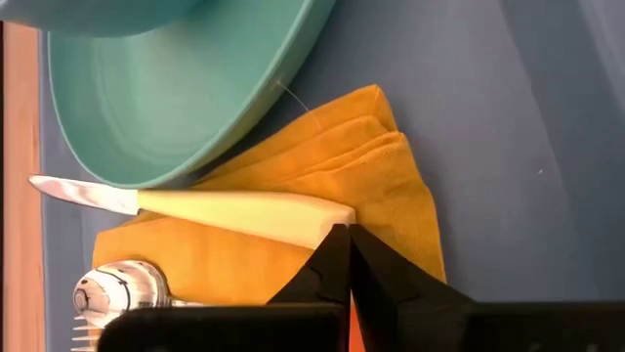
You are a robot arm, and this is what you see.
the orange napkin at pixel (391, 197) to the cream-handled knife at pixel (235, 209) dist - 6 cm
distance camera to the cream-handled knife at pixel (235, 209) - 13 cm
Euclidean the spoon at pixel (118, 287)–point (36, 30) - 35 cm
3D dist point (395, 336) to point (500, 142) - 7 cm
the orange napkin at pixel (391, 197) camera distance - 10 cm
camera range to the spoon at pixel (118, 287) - 16 cm
